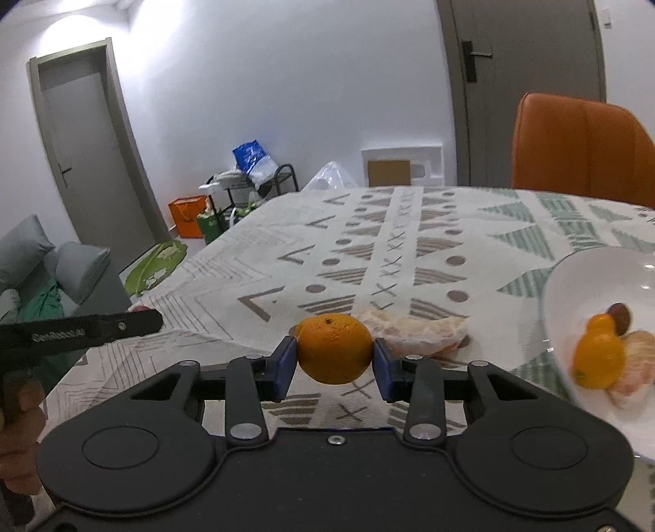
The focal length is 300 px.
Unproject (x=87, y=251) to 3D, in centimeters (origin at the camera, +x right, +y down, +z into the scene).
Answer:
(-127.8, -9.9, 118.0)

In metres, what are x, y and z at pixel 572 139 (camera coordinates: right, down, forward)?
(0.539, -0.300, 0.496)

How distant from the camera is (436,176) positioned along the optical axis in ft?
5.09

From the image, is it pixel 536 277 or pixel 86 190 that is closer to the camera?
pixel 536 277

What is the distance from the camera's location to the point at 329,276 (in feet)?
0.97

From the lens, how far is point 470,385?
0.08 m

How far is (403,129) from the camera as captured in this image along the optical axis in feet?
4.92

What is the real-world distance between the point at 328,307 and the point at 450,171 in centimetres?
151.9

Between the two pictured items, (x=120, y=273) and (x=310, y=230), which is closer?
(x=310, y=230)

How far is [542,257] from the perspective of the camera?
0.831ft

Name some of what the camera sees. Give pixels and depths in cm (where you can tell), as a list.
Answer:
- white bowl (594,278): 18.6 cm
- orange chair (581,147): 49.8 cm
- dark red fruit (620,317)

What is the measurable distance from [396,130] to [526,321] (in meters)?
1.55

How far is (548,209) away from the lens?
0.33 meters

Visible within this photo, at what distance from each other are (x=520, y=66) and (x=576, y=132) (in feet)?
3.12

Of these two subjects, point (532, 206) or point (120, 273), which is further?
point (120, 273)

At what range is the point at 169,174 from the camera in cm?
227.0

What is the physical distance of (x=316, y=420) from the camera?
175 mm

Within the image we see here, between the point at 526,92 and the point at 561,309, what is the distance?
153.5cm
